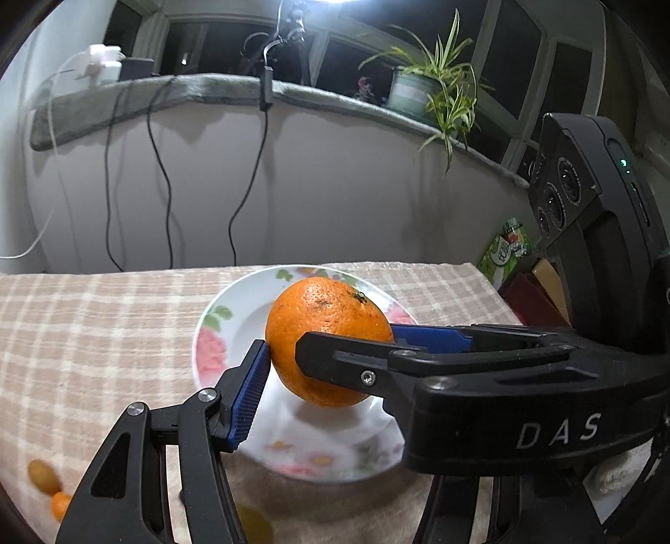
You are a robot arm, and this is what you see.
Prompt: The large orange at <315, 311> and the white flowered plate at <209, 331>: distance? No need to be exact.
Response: Somewhere around 91 mm.

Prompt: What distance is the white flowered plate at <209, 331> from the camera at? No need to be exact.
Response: The camera is 159 mm from the white flowered plate at <209, 331>.

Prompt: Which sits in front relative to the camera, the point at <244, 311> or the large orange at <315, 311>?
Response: The large orange at <315, 311> is nearer.

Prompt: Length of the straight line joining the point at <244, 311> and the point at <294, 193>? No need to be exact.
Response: ~283 mm

